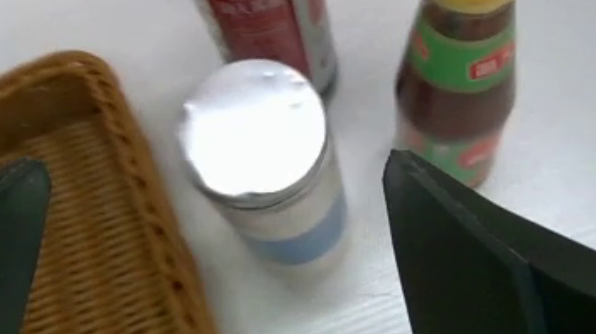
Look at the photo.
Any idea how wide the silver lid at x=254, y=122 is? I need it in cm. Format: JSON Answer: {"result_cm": 5.4}
